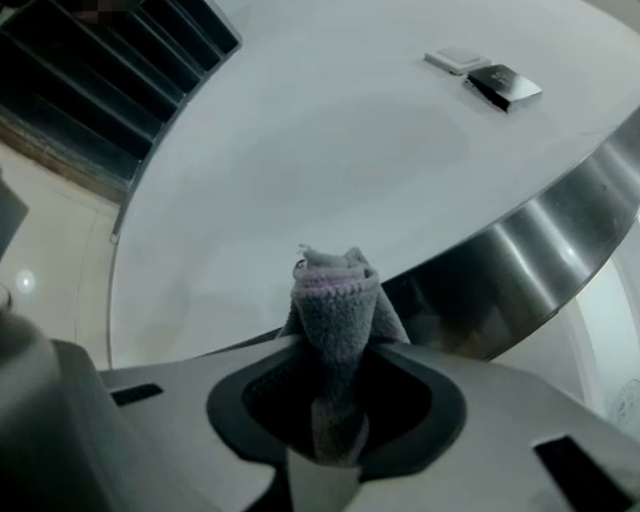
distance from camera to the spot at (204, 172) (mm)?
367

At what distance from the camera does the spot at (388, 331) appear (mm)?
95

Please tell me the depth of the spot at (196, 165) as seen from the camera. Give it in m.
0.403

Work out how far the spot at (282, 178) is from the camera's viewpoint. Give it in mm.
246

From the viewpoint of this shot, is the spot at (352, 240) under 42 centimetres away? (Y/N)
Y

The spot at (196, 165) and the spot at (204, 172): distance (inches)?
3.0

